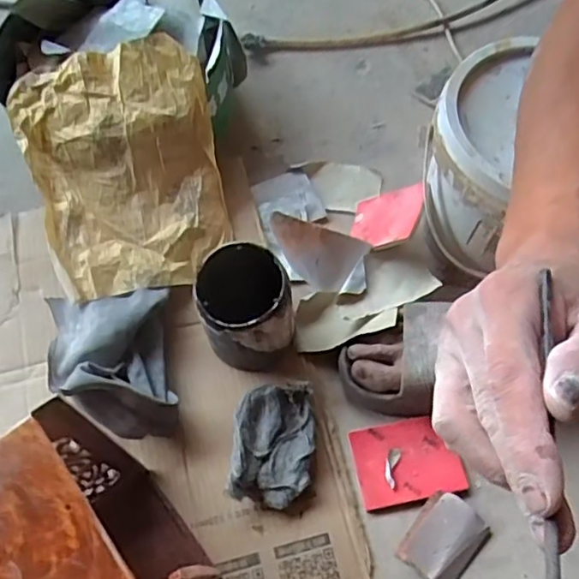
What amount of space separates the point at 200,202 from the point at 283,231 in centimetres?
10.2

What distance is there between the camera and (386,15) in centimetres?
82.7

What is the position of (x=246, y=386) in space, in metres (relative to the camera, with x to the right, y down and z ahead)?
(-0.044, 0.100, 0.623)

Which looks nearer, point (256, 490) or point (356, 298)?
point (256, 490)

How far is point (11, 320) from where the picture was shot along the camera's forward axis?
645 mm

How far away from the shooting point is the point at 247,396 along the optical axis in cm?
58.2

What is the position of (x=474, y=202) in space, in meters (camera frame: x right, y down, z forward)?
(0.166, -0.078, 0.545)

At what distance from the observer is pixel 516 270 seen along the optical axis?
0.906ft

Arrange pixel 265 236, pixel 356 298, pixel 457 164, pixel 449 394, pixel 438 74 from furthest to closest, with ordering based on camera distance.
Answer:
pixel 438 74, pixel 265 236, pixel 356 298, pixel 457 164, pixel 449 394

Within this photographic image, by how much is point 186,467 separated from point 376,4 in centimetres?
65.6

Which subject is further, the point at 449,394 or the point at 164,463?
the point at 164,463

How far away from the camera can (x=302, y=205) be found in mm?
693

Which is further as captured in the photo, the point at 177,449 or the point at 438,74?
the point at 438,74

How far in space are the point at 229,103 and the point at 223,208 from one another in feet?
0.46

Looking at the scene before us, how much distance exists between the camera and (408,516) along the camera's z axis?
561mm

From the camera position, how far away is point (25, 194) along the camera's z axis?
2.325 feet

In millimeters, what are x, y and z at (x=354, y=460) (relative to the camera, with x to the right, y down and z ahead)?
(61, 162, 576)

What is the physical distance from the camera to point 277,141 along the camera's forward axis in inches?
29.64

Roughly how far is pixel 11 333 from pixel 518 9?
765mm

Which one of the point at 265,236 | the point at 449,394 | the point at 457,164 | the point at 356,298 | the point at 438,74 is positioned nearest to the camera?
the point at 449,394

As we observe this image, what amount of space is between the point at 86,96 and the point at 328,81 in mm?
317

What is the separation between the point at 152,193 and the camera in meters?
0.66

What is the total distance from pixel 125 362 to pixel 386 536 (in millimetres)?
295
